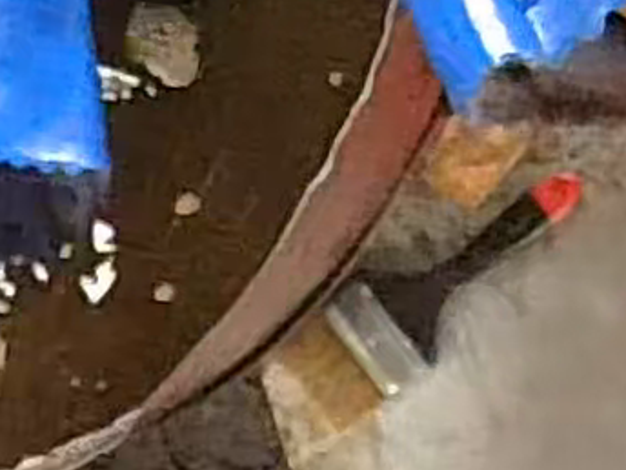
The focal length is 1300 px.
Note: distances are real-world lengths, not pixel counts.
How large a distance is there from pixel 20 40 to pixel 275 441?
0.487m

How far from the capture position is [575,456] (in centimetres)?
79.2

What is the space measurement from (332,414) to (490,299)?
4.72 inches

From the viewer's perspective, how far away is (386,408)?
802mm

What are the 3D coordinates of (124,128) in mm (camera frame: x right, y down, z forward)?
(-72, -41, 507)

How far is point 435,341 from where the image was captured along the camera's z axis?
2.598 ft

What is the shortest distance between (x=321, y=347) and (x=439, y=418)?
0.084 meters

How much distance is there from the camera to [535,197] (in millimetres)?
768

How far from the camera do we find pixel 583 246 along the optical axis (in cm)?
76.9

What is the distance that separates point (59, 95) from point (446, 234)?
440mm

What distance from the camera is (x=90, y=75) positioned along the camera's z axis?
0.380 m

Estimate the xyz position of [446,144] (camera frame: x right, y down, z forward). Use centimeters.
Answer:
(6.3, -4.2, 60.8)

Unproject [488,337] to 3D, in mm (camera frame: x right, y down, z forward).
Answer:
(106, 62, 788)

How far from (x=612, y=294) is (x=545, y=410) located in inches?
3.25

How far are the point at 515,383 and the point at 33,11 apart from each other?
0.482 metres

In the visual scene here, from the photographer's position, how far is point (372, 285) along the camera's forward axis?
2.578 feet

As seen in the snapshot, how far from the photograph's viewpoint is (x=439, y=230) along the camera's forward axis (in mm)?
782

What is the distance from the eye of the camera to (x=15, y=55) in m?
0.370
